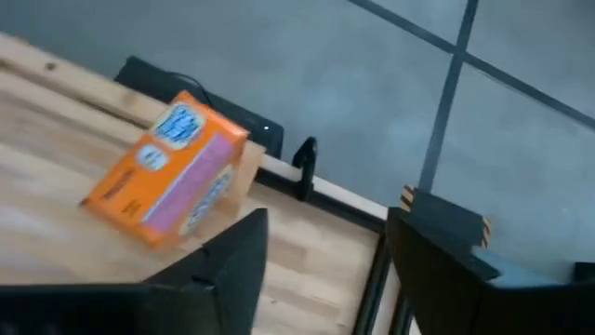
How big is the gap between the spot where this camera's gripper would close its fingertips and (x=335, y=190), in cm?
35.2

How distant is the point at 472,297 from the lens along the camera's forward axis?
61 mm

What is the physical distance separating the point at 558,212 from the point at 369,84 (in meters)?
1.193

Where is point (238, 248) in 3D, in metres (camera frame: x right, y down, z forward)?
(-0.015, 0.019, 0.072)

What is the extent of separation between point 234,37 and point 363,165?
0.834 metres

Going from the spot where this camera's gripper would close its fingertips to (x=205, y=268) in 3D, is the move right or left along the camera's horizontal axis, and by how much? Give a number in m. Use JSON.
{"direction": "left", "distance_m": 0.031}

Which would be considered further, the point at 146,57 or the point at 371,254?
the point at 146,57

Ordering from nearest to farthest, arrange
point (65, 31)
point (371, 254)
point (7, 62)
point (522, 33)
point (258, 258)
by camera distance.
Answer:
point (258, 258)
point (7, 62)
point (371, 254)
point (65, 31)
point (522, 33)

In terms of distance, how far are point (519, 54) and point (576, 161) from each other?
68.7cm

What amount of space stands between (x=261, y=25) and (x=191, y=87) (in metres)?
0.757

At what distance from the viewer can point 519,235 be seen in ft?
4.857

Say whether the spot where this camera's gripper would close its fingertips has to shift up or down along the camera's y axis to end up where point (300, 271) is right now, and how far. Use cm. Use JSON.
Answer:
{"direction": "down", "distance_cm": 12.9}

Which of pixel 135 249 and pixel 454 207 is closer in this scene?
pixel 135 249

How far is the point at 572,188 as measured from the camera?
1.610 metres

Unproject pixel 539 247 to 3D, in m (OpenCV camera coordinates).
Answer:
(1.181, 0.401, 1.490)

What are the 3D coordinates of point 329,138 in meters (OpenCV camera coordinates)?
(0.121, -0.134, 1.374)

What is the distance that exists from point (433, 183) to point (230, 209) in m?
1.365

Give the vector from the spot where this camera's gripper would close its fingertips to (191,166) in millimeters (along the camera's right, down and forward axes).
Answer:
(-63, -19, 33)

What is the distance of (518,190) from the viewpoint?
153.5 cm

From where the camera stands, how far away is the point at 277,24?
1451mm

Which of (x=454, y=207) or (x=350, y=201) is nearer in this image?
(x=350, y=201)

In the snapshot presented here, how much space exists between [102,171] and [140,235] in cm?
15.2

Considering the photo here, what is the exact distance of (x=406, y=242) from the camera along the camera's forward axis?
90mm

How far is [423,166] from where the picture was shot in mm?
1450

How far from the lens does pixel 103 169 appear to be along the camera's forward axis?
0.816 feet

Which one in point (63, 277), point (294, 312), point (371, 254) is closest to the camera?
point (63, 277)

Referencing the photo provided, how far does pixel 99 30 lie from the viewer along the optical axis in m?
1.247
